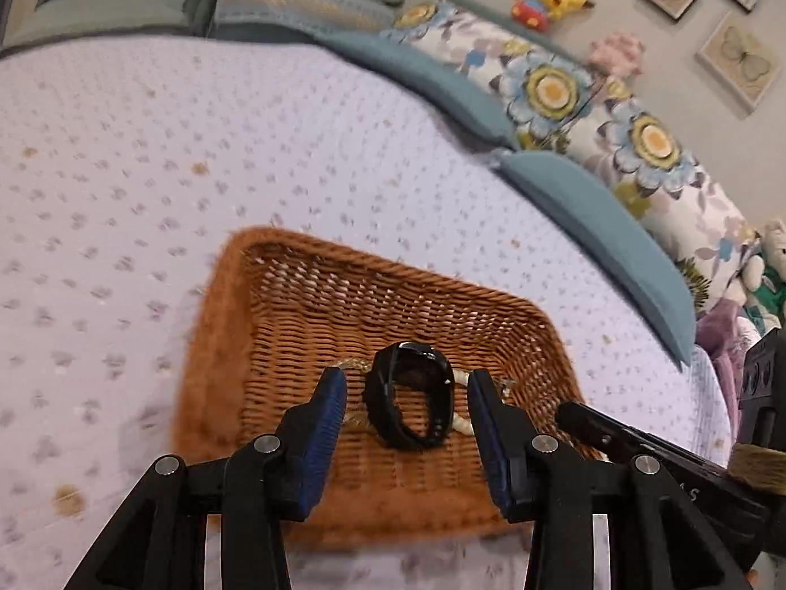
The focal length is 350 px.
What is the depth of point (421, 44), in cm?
90.9
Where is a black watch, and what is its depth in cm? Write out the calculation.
Position in the image: (418, 367)
Endpoints: (408, 341), (408, 450)
Apparent span = 450 − 341 = 109 px
True span ≈ 6.8 cm
Depth = focal length × true span ÷ apparent span = 350 × 6.8 ÷ 109 = 21.8 cm
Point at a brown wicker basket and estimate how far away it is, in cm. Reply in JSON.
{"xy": [292, 305], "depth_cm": 25.1}
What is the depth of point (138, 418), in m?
0.15
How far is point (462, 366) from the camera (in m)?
0.30
